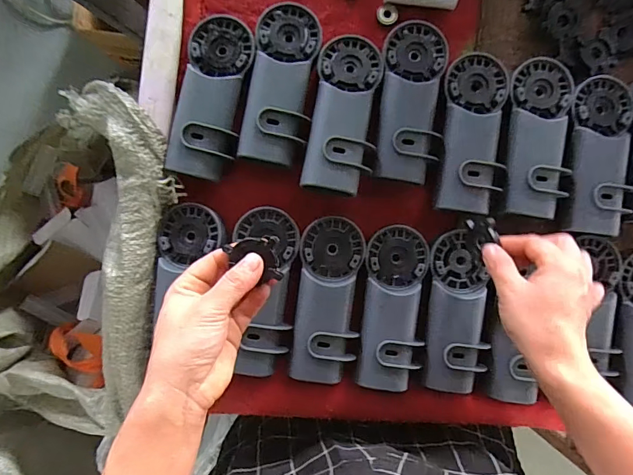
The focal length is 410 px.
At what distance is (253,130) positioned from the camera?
0.39m

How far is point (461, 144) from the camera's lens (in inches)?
15.74

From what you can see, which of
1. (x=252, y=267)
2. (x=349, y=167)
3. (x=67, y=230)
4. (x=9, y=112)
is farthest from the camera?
(x=9, y=112)

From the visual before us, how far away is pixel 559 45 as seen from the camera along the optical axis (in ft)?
1.40

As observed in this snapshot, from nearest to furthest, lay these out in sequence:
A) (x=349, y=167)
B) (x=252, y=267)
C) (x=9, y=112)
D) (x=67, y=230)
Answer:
(x=252, y=267) < (x=349, y=167) < (x=67, y=230) < (x=9, y=112)

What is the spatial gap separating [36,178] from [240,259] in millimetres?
453

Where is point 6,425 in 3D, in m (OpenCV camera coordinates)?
(-0.415, 0.252, 0.547)

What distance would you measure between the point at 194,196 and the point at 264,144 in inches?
3.68

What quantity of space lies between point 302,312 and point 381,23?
31.3 centimetres

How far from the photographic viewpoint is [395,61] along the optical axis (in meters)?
0.41

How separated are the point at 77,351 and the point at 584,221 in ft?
2.11

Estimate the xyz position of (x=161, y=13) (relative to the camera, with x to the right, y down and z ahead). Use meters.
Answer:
(-0.150, -0.217, 0.396)

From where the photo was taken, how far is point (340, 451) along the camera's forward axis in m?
0.40

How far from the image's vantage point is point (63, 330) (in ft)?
1.85

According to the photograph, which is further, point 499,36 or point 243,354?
point 499,36

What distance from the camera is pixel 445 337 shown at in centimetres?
40.3

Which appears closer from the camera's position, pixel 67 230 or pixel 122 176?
pixel 122 176

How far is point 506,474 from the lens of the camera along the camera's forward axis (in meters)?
0.40

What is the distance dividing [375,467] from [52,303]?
1.778 ft

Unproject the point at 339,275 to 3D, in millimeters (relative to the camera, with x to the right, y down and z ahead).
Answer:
(23, 39, 415)

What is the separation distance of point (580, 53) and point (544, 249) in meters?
0.24

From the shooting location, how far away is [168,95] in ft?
1.34
